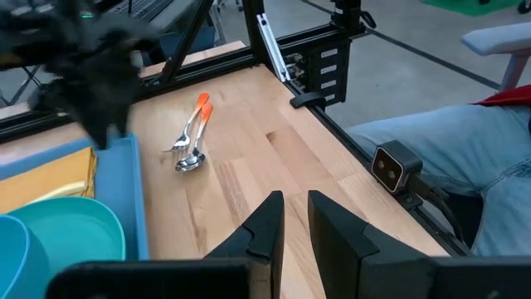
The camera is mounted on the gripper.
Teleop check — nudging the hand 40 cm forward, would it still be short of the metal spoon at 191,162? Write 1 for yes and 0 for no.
0

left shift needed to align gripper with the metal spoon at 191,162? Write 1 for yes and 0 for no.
1

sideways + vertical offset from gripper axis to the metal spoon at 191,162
left by 12.3 cm, down by 9.2 cm

